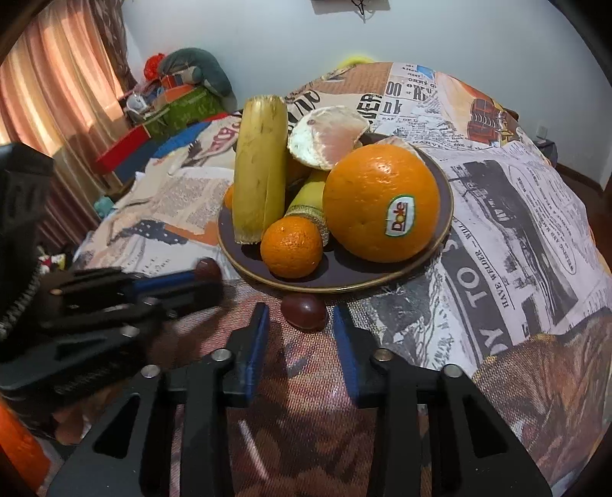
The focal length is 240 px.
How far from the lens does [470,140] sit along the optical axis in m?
0.233

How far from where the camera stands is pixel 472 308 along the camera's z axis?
0.106 meters

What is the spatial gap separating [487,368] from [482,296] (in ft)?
0.144

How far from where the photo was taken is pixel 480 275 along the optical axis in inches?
4.56

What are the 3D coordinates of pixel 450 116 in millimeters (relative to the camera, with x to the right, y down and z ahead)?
(257, -233, 292)

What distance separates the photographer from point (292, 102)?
0.393 metres

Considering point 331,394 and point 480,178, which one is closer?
point 331,394

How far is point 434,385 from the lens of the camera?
62 millimetres

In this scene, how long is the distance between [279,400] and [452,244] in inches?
5.64

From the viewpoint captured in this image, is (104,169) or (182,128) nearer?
(104,169)

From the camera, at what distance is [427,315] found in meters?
0.113

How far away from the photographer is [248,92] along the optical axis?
4.411ft

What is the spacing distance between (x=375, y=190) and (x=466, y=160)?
17.2 cm

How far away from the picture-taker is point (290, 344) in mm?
124

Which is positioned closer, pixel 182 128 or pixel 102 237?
pixel 102 237

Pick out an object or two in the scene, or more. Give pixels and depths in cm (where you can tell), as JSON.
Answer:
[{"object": "peeled citrus segment", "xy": [329, 136], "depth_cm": 16.3}, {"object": "curtain", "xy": [57, 96]}]

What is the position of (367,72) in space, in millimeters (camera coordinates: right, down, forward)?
(156, -418, 411)
